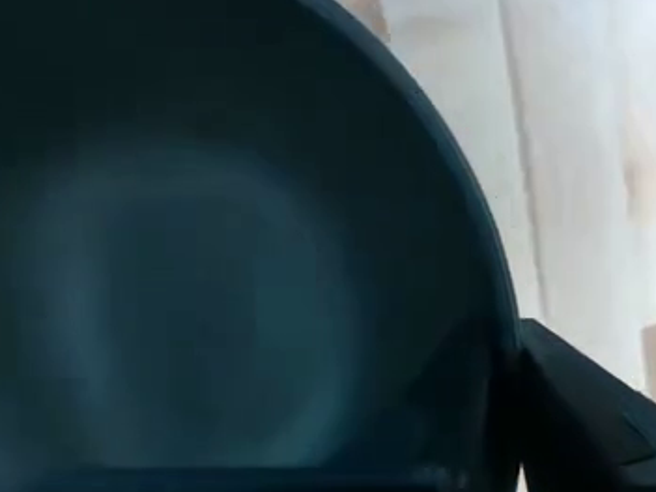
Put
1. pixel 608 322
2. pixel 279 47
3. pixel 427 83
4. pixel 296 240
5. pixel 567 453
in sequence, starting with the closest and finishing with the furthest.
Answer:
pixel 567 453, pixel 279 47, pixel 296 240, pixel 427 83, pixel 608 322

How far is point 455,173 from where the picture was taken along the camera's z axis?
0.103 metres

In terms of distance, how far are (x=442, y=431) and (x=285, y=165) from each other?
0.276 feet

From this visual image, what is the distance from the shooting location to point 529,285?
8.89 inches

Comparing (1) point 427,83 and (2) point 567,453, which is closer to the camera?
(2) point 567,453

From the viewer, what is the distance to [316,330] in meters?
0.144

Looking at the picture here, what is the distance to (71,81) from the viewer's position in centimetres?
13.1

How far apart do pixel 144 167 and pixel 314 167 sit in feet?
0.127

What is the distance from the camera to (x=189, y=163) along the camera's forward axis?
0.466 ft

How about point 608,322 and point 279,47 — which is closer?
point 279,47

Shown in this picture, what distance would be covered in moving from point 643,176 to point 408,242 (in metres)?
0.148

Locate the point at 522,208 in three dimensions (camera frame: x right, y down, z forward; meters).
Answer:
(0.074, -0.014, 0.221)

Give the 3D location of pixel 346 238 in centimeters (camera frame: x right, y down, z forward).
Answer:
(0.5, -0.2, 13.6)

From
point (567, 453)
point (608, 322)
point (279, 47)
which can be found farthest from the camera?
point (608, 322)

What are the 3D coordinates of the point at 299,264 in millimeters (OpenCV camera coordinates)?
(-6, 4, 143)

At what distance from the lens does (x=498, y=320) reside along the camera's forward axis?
0.099 m

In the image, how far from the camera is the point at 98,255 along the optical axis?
14.9cm

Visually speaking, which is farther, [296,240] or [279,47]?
[296,240]

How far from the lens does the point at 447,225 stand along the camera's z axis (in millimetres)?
115

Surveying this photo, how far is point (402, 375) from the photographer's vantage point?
133mm

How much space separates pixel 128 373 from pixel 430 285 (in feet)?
0.249

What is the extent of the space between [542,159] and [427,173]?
123 millimetres
